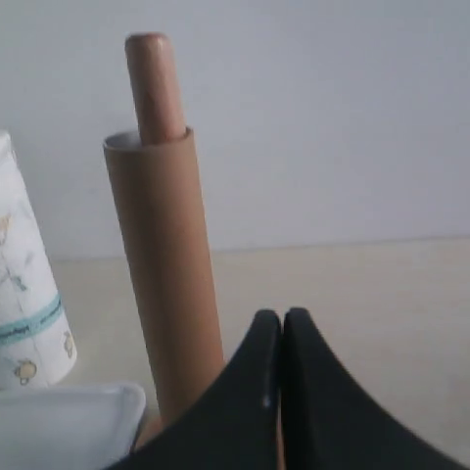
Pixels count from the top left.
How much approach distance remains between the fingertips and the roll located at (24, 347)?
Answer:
282 mm
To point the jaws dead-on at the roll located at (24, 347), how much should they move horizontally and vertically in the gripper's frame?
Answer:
left by 238 mm, down by 202 mm
